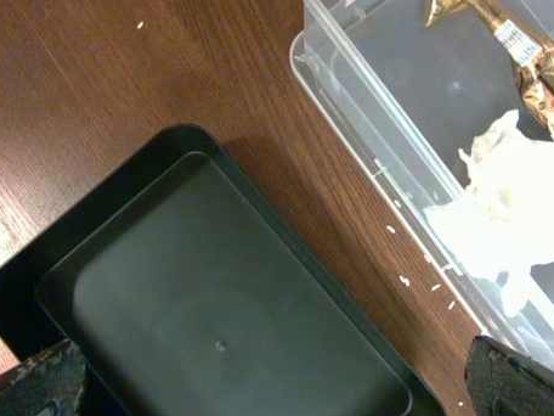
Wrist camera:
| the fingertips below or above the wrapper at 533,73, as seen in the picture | below |
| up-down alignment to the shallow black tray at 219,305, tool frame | down by 11.4 centimetres |
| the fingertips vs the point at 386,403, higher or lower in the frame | higher |
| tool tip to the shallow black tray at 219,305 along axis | 16.5 centimetres |
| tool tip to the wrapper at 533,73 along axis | 21.5 centimetres |
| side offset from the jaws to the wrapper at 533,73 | right by 17.5 centimetres |
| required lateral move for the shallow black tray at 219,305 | left |
